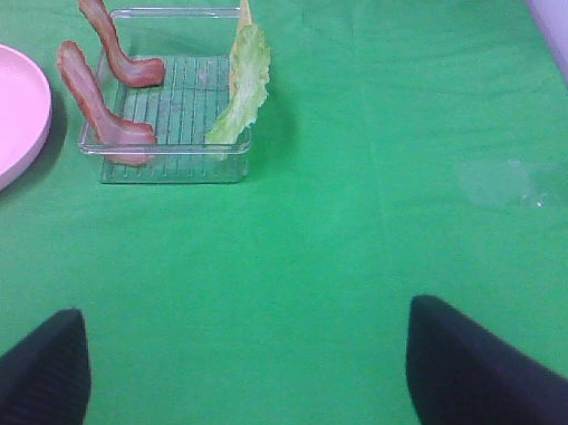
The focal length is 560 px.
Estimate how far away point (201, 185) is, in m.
0.456
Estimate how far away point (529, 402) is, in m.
0.077
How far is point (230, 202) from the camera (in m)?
0.444
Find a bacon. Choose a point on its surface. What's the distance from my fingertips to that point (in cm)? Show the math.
Where the fingertips would meet: at (241, 340), depth ≈ 12.0 cm
Bacon: at (146, 71), depth ≈ 53.1 cm
Forward = object depth - fingertip depth = 53.1 - 12.0 = 41.1 cm
Right of the fingertips ≈ -9.0 cm
Down from the fingertips ≈ -14.9 cm
Straight-line distance = √(forward² + right² + down²) = √(41.1² + (-9.0)² + (-14.9)²) = 44.6 cm
